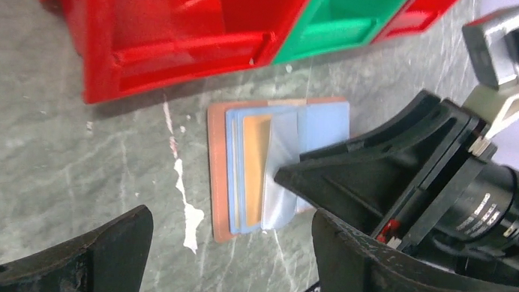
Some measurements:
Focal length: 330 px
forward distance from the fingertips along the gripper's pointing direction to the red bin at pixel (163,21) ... 11 centimetres.
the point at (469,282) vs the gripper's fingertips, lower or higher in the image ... Lower.
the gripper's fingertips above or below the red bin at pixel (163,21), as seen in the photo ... Below.
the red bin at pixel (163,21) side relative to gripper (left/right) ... Left.
